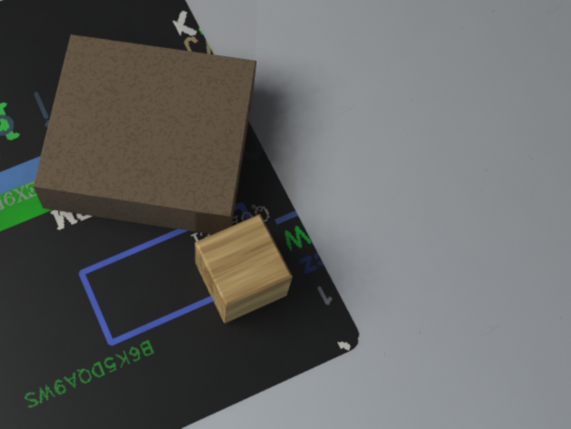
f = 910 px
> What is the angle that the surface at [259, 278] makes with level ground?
Around 0 deg.
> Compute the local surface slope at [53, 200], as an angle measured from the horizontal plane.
Around 90 deg.
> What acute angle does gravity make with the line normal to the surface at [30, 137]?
Around 0 deg.
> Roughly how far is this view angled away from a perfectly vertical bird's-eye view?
Around 21 deg.
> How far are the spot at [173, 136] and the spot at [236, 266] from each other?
Around 10 cm.
